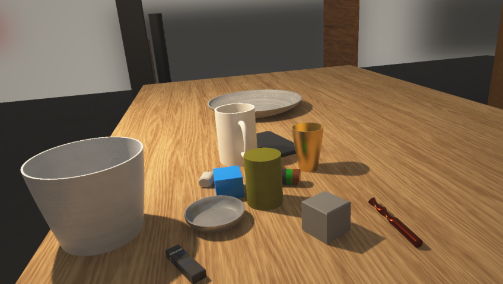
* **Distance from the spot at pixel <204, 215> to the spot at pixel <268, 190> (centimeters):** 9.9 centimetres
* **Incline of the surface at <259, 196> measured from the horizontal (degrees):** 90 deg
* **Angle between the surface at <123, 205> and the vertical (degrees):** 10 deg
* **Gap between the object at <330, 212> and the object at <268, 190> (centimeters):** 6.6 centimetres
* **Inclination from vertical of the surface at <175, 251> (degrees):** 90 deg
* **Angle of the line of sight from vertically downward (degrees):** 70 deg
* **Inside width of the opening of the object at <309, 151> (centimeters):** 5.2 centimetres
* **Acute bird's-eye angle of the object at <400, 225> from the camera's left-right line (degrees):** 79 deg
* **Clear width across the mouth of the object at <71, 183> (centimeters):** 14.0 centimetres
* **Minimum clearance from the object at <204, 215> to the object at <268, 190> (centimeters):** 1.6 centimetres
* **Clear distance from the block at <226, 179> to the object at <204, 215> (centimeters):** 1.5 centimetres
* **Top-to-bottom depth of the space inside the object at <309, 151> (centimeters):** 7.7 centimetres
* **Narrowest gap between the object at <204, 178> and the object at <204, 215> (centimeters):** 6.4 centimetres
